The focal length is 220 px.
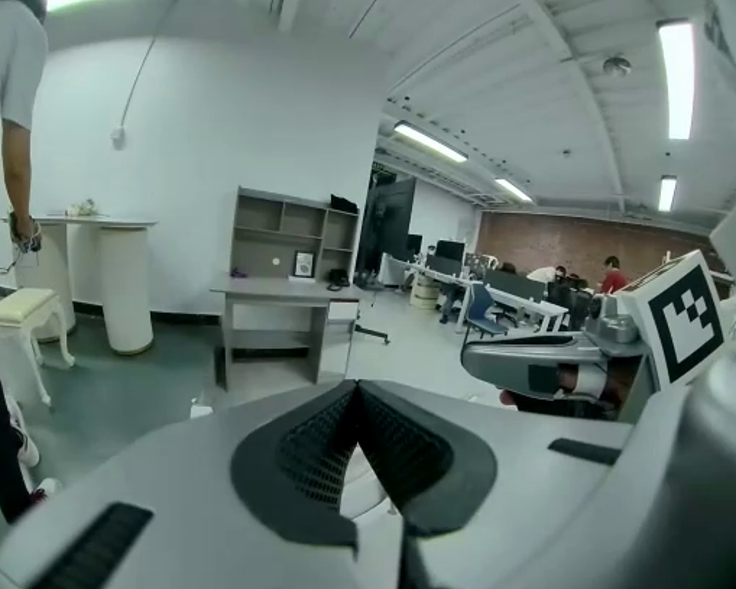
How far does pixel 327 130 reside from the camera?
54.21 inches

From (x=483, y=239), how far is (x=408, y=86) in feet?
15.74

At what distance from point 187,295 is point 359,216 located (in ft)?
4.74

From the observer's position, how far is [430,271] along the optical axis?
3596 mm

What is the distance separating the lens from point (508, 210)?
477.7cm

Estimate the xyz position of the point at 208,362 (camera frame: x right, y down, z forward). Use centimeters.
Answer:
(-93.7, 42.5, 110.6)

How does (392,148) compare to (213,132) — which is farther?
(392,148)

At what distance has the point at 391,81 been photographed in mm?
1806

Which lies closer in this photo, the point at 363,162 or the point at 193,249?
the point at 193,249

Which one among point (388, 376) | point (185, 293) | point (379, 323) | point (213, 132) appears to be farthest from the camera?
point (379, 323)

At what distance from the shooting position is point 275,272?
1.57 m

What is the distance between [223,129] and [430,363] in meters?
2.69

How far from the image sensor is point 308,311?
5.762 ft

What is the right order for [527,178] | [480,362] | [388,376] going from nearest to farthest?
[480,362]
[388,376]
[527,178]

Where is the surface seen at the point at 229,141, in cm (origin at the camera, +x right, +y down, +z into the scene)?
(-95.1, -103.3, 111.5)

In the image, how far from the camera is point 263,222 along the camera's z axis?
4.608ft

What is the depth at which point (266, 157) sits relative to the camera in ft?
4.16

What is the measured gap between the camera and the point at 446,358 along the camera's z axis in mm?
2324

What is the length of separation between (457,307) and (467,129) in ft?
9.34

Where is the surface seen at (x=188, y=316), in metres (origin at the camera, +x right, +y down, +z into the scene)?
(-1.344, 0.192, 1.363)

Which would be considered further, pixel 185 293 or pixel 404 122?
pixel 404 122

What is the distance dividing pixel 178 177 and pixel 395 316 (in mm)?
3123

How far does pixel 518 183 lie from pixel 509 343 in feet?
17.40
